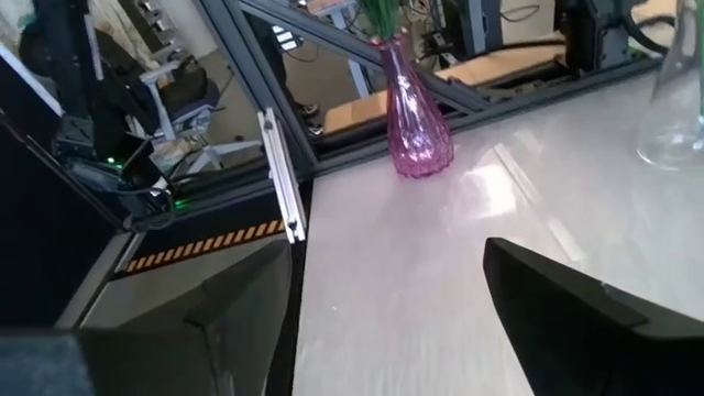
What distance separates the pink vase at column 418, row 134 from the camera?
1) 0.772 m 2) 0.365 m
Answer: 2) 0.365 m
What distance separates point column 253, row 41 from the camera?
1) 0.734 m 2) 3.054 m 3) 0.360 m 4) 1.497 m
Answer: 3) 0.360 m
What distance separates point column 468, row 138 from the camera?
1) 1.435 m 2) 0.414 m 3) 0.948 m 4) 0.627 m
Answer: 2) 0.414 m
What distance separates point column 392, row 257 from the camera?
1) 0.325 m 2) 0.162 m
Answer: 1) 0.325 m
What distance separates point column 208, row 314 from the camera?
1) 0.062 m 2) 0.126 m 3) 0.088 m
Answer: 1) 0.062 m
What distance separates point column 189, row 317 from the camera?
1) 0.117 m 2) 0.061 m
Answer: 2) 0.061 m
